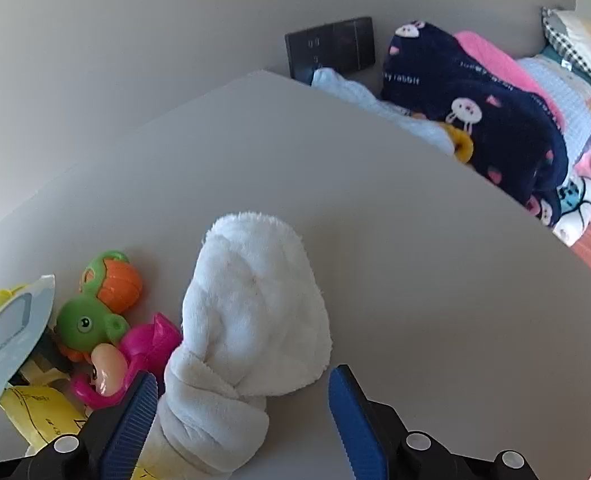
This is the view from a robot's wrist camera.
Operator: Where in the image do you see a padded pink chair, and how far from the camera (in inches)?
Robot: No padded pink chair in view, so I can't say.
Operator: Give me the range from the camera to pixel (377, 209). A rough figure will do.
Robot: Around 9in.
Operator: Find a white towel and give the pixel.
Robot: (247, 338)
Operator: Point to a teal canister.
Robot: There isn't a teal canister in this view.
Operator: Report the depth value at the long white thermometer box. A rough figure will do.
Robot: No long white thermometer box in view, so I can't say.
